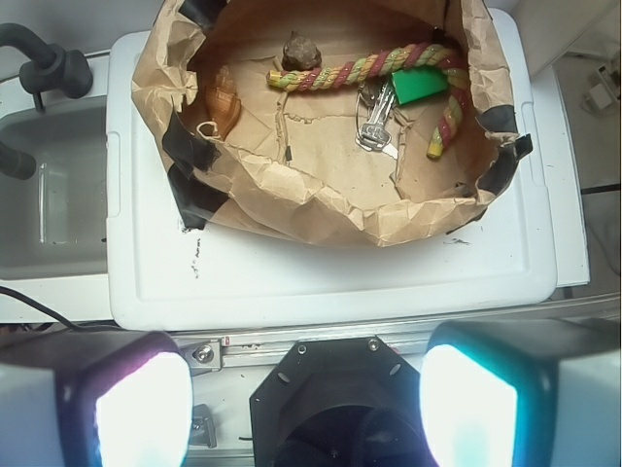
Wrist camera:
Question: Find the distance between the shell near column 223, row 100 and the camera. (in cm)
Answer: 27.6 cm.

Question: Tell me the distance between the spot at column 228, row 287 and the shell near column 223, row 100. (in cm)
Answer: 16.5 cm.

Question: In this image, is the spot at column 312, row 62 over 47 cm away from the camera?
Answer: No.

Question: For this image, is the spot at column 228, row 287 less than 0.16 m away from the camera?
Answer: No.

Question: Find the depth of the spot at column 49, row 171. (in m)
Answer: 0.316 m.

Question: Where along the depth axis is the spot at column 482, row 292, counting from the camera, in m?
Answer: 0.278 m.

